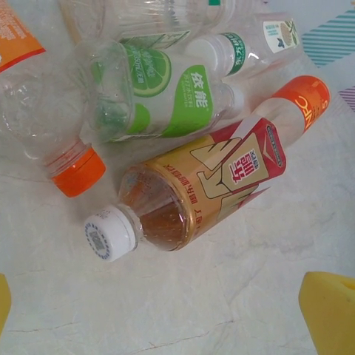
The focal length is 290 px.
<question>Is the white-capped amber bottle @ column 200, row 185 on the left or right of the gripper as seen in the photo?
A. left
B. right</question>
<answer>B.</answer>
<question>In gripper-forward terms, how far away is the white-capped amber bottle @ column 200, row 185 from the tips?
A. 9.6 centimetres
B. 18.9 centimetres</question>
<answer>A.</answer>
